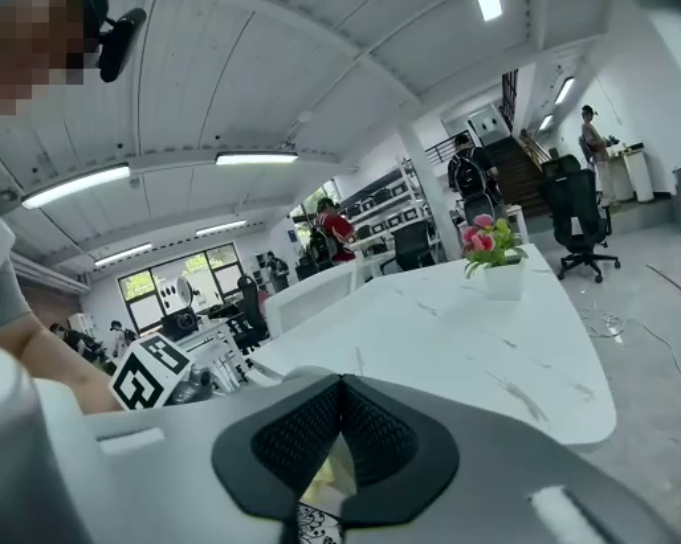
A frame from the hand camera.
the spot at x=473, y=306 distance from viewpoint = 338 mm
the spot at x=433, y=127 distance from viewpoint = 6547 mm
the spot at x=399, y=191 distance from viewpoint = 2884 mm
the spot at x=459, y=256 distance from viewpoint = 2920 mm
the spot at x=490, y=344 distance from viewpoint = 220 mm
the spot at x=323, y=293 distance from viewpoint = 740 mm
